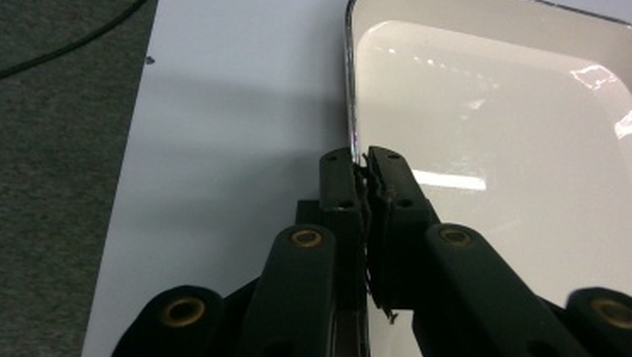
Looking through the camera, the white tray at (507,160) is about 0.133 metres away.
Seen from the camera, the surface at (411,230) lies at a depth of 0.074 metres.
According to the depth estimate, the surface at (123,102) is 0.735 metres from the camera.
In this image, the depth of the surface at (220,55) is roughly 0.120 metres.
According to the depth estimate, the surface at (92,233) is 0.656 metres from the camera.
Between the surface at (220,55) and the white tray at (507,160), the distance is 0.108 metres.
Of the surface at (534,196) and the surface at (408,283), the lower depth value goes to the surface at (408,283).
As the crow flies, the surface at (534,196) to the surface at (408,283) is 0.082 metres.
